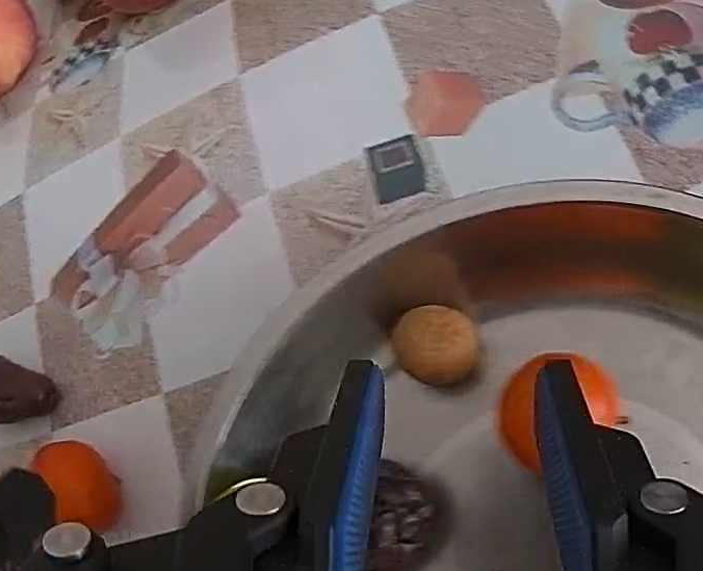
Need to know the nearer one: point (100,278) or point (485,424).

point (485,424)

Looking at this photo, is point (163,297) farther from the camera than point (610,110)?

yep

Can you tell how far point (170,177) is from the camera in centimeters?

27.0

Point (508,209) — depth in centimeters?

18.8

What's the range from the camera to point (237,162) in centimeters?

26.0

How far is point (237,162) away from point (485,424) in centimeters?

14.4

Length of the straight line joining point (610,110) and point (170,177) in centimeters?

18.5

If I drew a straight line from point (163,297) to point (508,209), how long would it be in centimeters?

14.6

